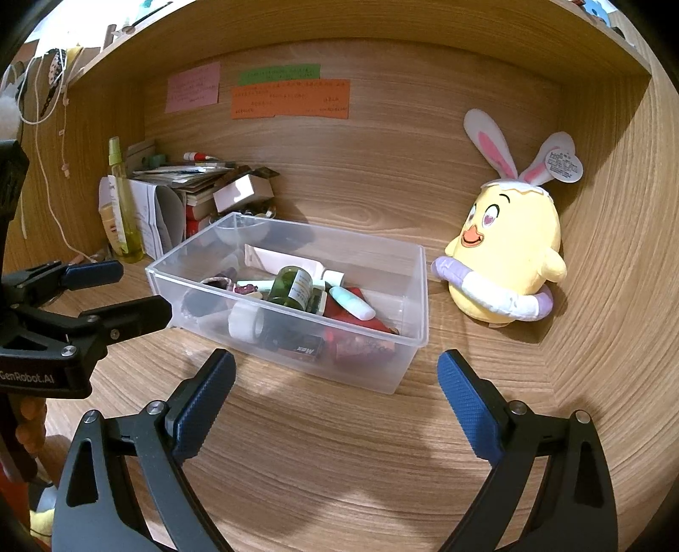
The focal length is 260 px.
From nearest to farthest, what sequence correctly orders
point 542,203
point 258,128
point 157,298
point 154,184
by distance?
point 157,298, point 542,203, point 154,184, point 258,128

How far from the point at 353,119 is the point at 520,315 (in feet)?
1.092

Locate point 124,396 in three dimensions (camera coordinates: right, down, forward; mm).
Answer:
(-197, 107, 168)

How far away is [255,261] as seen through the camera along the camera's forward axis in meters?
0.349

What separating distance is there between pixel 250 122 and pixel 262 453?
0.452 meters

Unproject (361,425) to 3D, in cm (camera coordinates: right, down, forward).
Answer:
(2.1, 11.3, 18.5)

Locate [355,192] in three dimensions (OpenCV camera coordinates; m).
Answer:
(0.032, -0.139, 0.387)

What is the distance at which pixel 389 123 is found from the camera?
0.320 meters

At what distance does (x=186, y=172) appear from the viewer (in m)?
0.328

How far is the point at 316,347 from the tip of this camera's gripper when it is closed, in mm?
71

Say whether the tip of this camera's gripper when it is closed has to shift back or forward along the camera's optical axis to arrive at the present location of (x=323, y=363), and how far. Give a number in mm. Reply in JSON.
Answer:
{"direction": "forward", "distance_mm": 78}

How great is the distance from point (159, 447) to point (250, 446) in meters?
0.138

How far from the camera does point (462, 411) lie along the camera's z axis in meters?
0.083

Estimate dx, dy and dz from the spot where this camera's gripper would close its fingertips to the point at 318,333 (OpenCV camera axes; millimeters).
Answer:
(-13, 0, 57)

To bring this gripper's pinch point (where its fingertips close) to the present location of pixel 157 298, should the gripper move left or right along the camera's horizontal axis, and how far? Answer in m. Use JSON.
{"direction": "left", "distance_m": 0.093}

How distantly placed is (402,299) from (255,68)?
0.432m

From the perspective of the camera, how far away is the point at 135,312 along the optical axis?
0.100 metres

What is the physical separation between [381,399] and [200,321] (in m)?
0.184

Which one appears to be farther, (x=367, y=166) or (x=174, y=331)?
(x=367, y=166)

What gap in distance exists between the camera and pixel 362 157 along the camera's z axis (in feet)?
1.172

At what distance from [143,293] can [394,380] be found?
33.5 centimetres

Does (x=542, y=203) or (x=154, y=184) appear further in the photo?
(x=154, y=184)

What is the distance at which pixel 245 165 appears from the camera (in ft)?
1.224

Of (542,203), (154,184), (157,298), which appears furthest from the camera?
(154,184)

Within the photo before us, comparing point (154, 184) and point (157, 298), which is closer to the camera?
point (157, 298)

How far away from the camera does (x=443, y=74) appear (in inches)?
10.05

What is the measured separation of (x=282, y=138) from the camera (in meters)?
0.370
